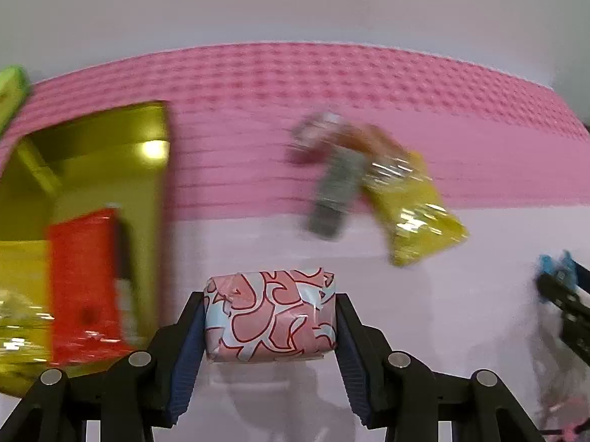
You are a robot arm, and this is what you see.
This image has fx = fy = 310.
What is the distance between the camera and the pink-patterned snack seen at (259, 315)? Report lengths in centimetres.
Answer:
10.2 cm
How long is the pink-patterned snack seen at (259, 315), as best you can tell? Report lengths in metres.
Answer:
0.045 m
